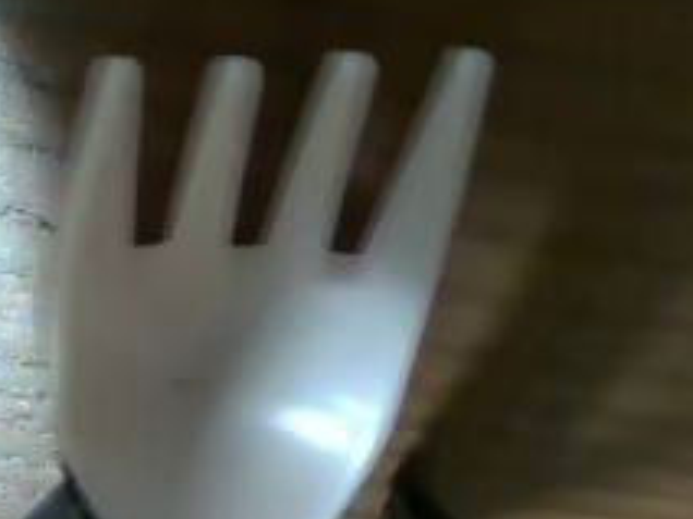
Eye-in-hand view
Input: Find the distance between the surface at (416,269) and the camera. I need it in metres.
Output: roughly 0.076 meters
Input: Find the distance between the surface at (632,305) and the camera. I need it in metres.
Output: roughly 0.081 meters
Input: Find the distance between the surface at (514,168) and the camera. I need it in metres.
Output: roughly 0.071 meters
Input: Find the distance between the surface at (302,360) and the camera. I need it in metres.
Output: roughly 0.079 meters
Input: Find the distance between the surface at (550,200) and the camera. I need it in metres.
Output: roughly 0.073 meters
